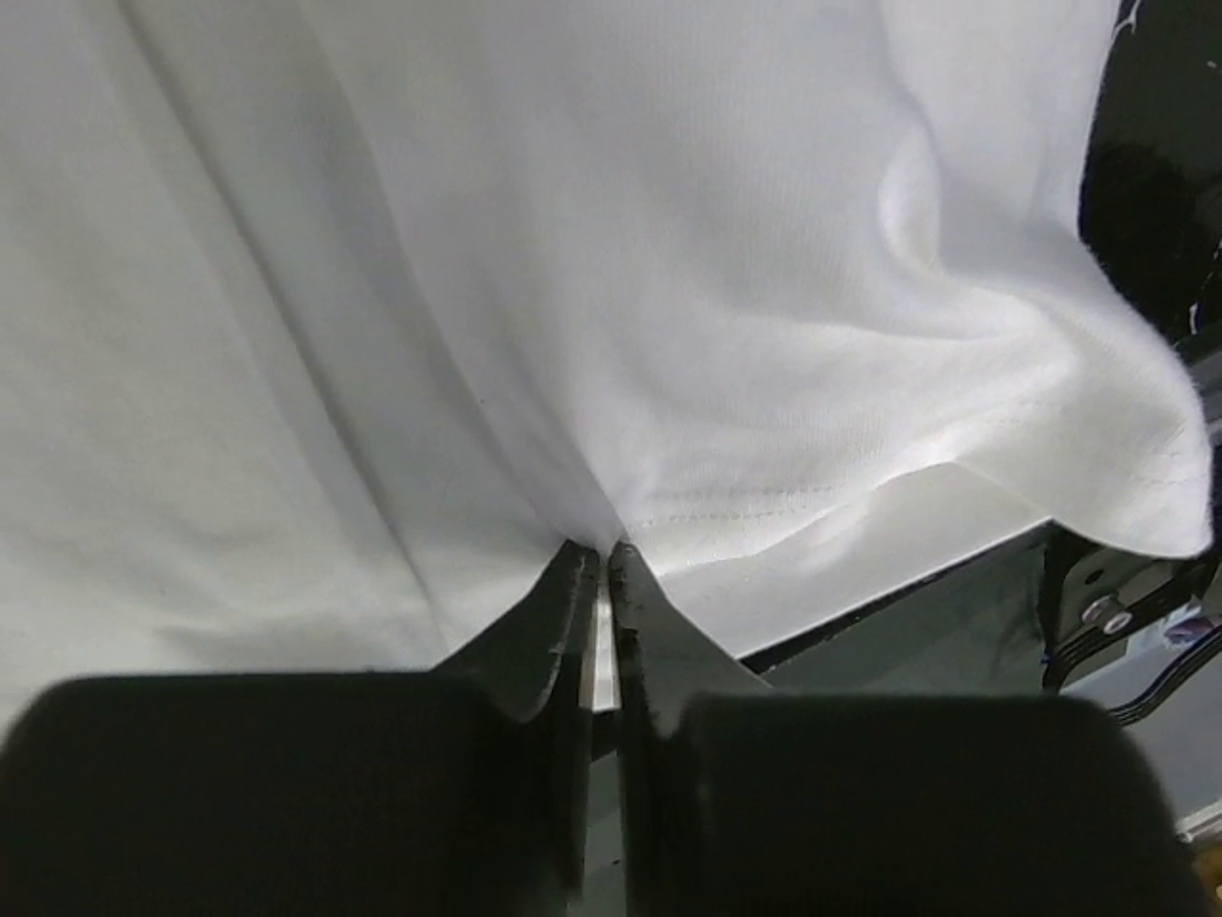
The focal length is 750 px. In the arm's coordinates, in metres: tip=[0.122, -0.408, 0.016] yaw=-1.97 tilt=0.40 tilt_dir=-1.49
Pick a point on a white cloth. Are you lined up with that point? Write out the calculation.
White cloth: pixel (401, 295)
Spot straight below the gripper: (604, 562)
Gap right in the image ~ -0.029 m
Gap up in the image ~ 0.061 m
Image right, in the arm's axes = (cos(yaw), sin(yaw)) = (cos(-1.97), sin(-1.97)) = (-0.389, -0.921)
Image up, in the arm's axes = (-sin(yaw), cos(yaw)) = (0.921, -0.389)
Move = gap right * image right + gap up * image up = -0.029 * (-0.389, -0.921) + 0.061 * (0.921, -0.389) = (0.067, 0.003) m
Goal = tip + move = (0.122, -0.408) + (0.067, 0.003) = (0.189, -0.405) m
Length of the move = sqrt(0.067**2 + 0.003**2) = 0.067 m
Lined up (within 0.02 m)? 0.067 >= 0.02, so no
